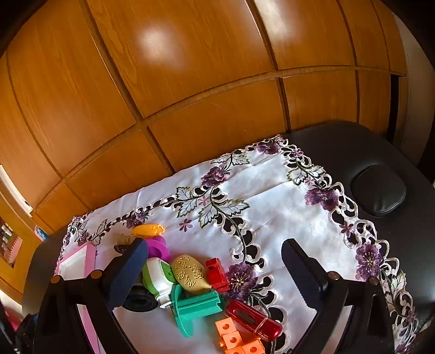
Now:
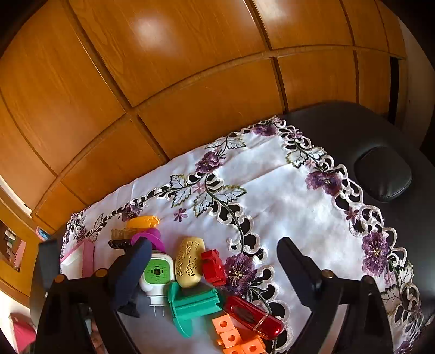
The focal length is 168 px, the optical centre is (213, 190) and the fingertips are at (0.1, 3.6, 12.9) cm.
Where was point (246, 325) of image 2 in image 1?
[247, 327]
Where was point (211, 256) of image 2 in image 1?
[215, 263]
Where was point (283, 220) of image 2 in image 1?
[283, 232]
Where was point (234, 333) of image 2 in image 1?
[236, 335]
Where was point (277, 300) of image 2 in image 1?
[277, 305]
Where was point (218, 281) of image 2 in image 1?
[221, 287]
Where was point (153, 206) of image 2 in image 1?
[159, 216]
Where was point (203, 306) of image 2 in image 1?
[205, 306]
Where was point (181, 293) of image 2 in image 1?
[184, 295]
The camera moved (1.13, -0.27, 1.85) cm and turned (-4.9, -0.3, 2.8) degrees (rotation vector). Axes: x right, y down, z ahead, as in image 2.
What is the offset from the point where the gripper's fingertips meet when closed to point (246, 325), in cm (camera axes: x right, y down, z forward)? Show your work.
In image 1: (247, 327)
Lens distortion: too large to triangulate
Estimated depth ≈ 13.0 cm
Right of the camera ≈ 3.4 cm
Down from the camera ≈ 14.0 cm
From the fingertips = (right, down, depth) − fingertips = (3.4, 14.0, 13.0) − (0.1, 3.6, 12.9) = (3.3, 10.4, 0.1) cm
Would closing now pinch that exact spot? no
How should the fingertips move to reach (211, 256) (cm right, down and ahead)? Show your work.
In image 1: (215, 263)
Lens distortion: too large to triangulate
Estimated depth ≈ 19.2 cm
Right of the camera ≈ -0.2 cm
Down from the camera ≈ 7.9 cm
From the fingertips = (right, down, depth) − fingertips = (-0.2, 7.9, 19.2) − (0.1, 3.6, 12.9) = (-0.3, 4.3, 6.3) cm
Would closing now pinch that exact spot? no
